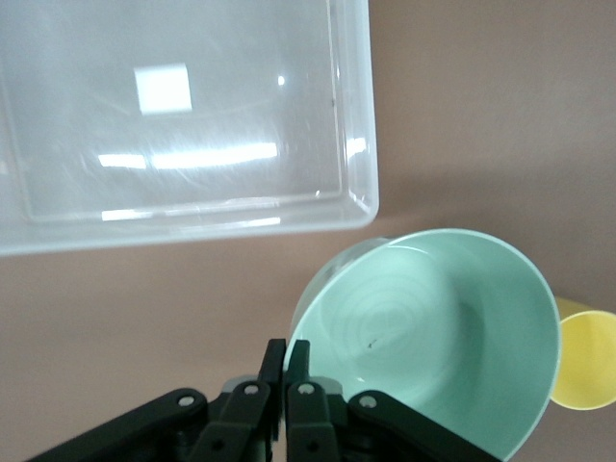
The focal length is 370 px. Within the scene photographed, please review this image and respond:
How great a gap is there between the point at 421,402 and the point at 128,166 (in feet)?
0.975

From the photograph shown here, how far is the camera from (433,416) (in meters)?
0.195

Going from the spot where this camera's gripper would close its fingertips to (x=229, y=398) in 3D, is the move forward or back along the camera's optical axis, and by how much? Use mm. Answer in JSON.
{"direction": "back", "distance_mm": 51}

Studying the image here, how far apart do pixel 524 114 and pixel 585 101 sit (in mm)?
53

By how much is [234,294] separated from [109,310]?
12.1 cm

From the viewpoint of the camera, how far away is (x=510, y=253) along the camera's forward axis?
0.498 ft

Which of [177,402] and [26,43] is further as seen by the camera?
[26,43]

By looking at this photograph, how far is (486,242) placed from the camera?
15.5 cm

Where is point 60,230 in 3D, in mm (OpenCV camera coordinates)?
(-225, -4, 331)

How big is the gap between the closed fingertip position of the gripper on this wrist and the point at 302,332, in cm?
3.2

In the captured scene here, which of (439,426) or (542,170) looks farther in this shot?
(542,170)

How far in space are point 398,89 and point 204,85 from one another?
0.544 ft

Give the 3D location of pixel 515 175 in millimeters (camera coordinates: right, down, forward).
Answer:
(181, -53, 328)

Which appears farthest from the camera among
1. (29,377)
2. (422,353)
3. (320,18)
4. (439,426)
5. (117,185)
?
(29,377)

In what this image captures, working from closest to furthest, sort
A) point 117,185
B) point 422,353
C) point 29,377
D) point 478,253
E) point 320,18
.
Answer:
1. point 478,253
2. point 422,353
3. point 320,18
4. point 117,185
5. point 29,377

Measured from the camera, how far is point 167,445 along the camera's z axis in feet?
0.344

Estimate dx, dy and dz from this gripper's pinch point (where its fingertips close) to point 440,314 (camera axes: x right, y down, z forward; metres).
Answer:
(0.080, -0.020, 0.036)

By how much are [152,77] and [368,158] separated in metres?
0.208

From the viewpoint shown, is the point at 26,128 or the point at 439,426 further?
the point at 26,128

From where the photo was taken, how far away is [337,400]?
0.119 meters

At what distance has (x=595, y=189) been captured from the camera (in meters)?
0.329

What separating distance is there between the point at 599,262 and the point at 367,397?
1.112ft

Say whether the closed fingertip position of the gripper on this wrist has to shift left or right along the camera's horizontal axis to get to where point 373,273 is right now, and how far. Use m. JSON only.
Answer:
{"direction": "right", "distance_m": 0.043}

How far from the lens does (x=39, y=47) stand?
0.312m

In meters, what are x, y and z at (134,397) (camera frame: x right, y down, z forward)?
(-0.174, 0.161, 0.365)

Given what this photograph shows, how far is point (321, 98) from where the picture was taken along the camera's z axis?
0.319m

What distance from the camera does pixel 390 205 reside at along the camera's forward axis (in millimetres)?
333
